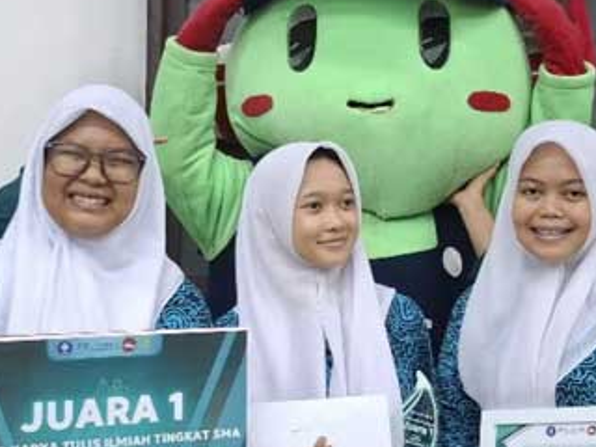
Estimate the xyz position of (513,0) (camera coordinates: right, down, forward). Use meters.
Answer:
(0.48, -0.50, 2.55)

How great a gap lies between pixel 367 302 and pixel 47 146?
621 mm

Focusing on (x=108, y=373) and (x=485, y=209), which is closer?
(x=108, y=373)

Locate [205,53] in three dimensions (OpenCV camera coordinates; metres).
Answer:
(-0.21, -0.39, 2.60)

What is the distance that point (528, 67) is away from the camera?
103 inches

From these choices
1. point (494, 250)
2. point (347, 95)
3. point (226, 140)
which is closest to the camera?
point (494, 250)

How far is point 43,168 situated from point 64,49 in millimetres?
1470

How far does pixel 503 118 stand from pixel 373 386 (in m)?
0.87

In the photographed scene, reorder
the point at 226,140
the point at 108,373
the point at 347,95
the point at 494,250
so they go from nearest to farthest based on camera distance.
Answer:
the point at 108,373, the point at 494,250, the point at 347,95, the point at 226,140

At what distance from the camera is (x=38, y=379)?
1.69 m

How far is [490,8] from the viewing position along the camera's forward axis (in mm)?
2547

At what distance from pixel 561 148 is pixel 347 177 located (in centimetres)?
38

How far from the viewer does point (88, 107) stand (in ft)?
6.24

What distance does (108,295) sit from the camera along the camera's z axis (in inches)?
75.2

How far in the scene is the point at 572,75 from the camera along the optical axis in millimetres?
2526

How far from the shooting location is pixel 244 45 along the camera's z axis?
8.59ft

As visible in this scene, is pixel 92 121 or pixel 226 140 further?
pixel 226 140

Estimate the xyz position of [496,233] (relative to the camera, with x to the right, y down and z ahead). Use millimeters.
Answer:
(363, 20, 2051)

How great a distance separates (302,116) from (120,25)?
1197 mm

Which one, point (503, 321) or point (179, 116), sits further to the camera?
point (179, 116)

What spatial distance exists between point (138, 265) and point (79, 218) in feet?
0.46

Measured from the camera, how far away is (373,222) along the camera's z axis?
8.30ft

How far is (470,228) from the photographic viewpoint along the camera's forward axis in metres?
2.54
